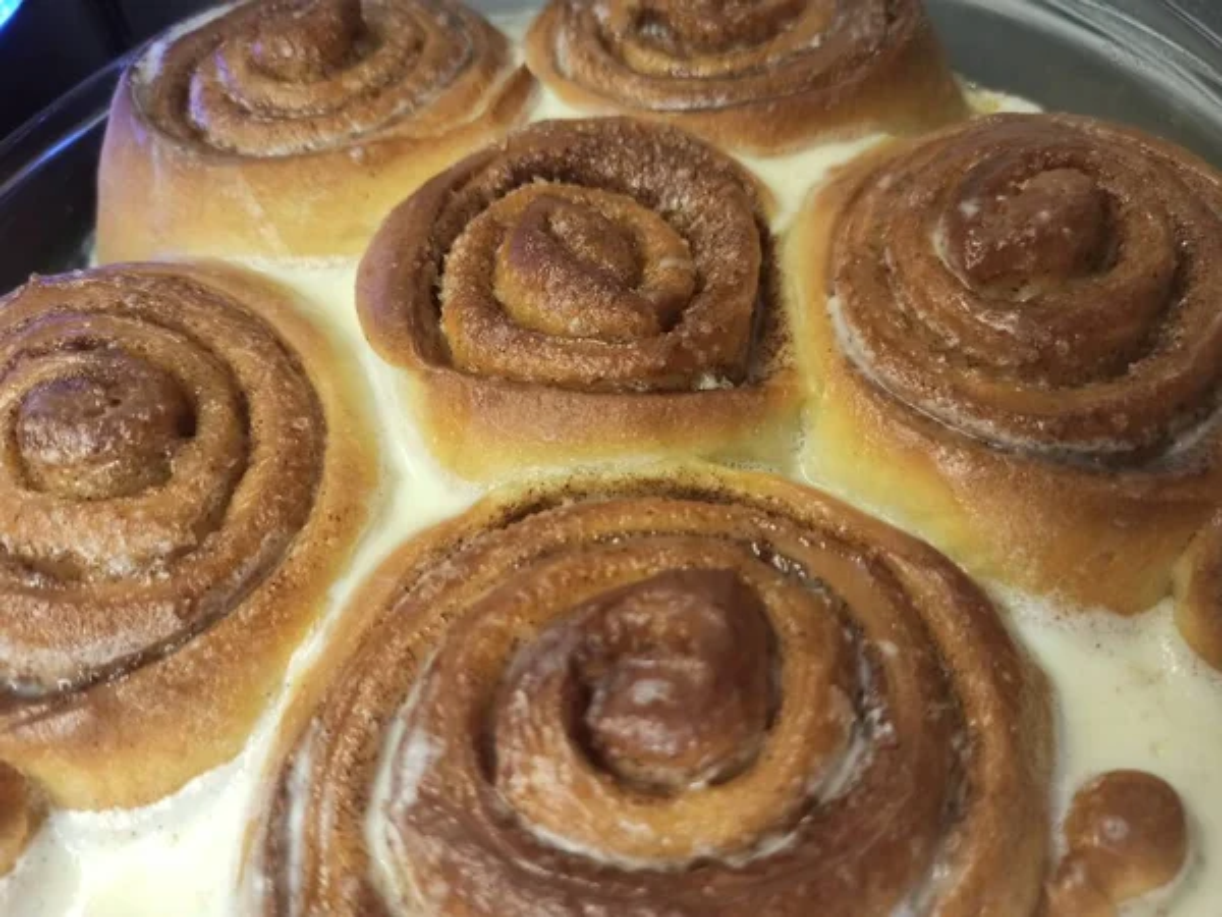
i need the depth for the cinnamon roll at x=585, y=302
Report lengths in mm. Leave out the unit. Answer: 355
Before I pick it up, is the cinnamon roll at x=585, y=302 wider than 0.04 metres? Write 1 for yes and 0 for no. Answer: 1
